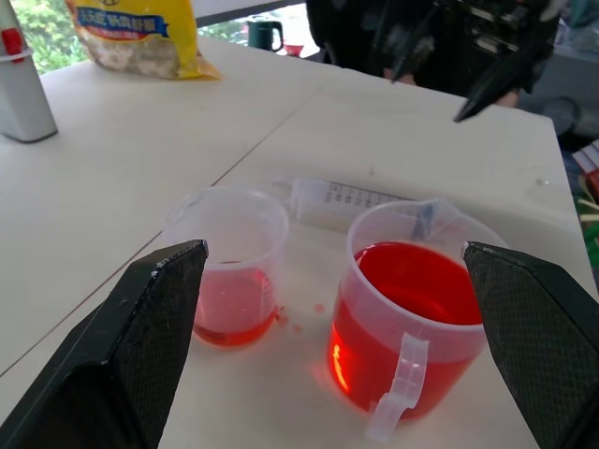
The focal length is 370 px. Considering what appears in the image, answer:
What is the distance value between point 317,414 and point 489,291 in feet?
0.573

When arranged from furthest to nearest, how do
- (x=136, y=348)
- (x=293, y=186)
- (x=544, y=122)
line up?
(x=544, y=122) → (x=293, y=186) → (x=136, y=348)

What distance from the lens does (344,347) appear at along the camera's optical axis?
207mm

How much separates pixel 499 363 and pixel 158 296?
0.252 ft

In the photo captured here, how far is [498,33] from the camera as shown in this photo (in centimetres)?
24.6

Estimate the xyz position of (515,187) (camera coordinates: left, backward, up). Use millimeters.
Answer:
(-267, -451, 49)

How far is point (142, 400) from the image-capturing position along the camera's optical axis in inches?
2.51

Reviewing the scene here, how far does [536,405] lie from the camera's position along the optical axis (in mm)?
70

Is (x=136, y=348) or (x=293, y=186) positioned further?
(x=293, y=186)

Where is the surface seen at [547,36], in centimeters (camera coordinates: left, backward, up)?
(-16.2, -23.6, 12.4)

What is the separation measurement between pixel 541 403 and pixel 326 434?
0.178 metres

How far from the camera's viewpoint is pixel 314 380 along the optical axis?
244 mm

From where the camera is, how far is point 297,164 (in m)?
0.437

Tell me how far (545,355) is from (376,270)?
6.66 inches

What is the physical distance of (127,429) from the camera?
6.1 centimetres

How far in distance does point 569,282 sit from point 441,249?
0.550 feet

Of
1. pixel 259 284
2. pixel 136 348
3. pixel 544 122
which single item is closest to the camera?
pixel 136 348

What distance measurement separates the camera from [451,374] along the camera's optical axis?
0.188 m

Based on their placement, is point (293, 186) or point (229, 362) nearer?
point (229, 362)

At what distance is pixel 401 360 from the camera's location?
157 millimetres

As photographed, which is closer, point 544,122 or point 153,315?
point 153,315

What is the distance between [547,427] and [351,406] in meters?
0.182

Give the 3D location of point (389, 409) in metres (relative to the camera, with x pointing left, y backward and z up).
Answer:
(-0.042, -0.169, -0.084)
